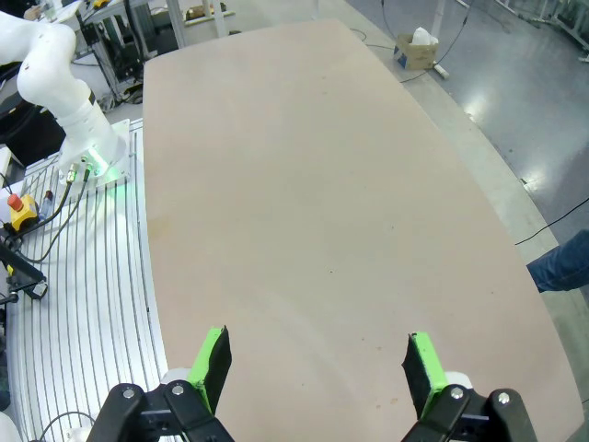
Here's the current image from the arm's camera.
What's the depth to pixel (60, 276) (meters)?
Roughly 0.653 m from the viewpoint.
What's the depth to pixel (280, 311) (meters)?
Roughly 0.465 m from the viewpoint.
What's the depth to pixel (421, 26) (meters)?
Roughly 2.507 m from the viewpoint.
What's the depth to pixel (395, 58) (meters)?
Roughly 2.179 m from the viewpoint.
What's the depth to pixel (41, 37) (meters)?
Roughly 0.448 m from the viewpoint.
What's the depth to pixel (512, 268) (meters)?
Roughly 0.472 m from the viewpoint.
